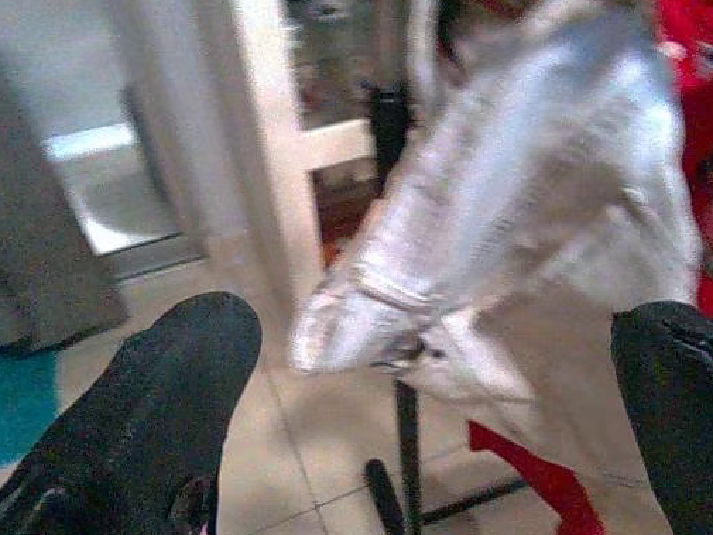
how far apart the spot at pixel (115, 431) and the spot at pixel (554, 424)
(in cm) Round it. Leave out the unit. 36
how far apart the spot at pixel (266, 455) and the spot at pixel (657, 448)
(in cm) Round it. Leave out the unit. 94
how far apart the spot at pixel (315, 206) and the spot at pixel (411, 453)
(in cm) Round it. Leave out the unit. 54
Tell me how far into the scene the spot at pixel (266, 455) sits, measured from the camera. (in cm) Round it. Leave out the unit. 96
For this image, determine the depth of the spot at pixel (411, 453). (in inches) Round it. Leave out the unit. 22
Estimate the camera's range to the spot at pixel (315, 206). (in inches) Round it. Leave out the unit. 40
